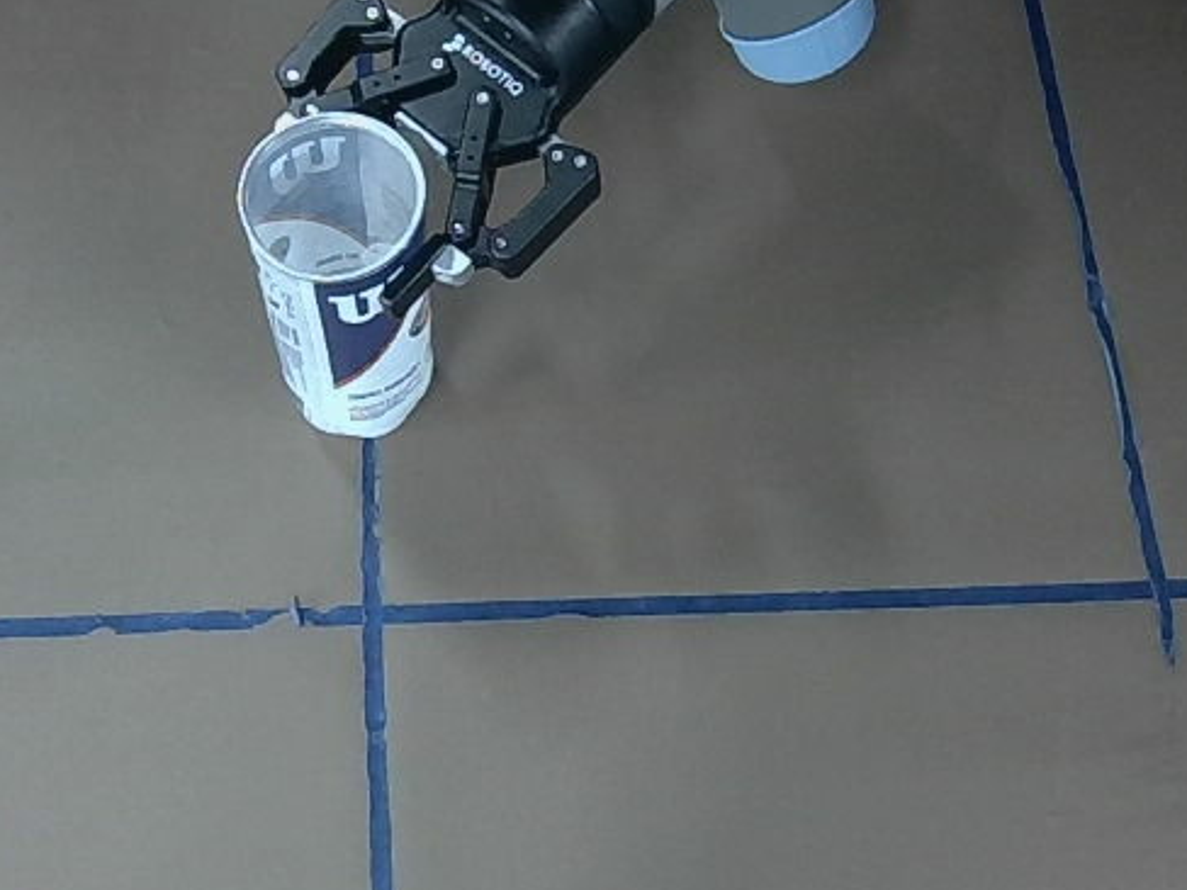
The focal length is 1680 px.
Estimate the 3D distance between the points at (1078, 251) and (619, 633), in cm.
35.2
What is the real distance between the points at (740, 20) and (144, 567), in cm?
40.1
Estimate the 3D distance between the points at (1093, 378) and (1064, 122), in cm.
16.4
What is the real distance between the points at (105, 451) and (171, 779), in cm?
17.4
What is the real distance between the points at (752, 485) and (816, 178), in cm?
19.6
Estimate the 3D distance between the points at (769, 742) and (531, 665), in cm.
12.2
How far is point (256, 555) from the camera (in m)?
0.845
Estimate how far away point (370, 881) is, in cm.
78.1
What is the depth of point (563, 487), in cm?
86.8
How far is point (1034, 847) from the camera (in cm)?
80.6
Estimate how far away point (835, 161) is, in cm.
96.1
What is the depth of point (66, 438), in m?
0.864
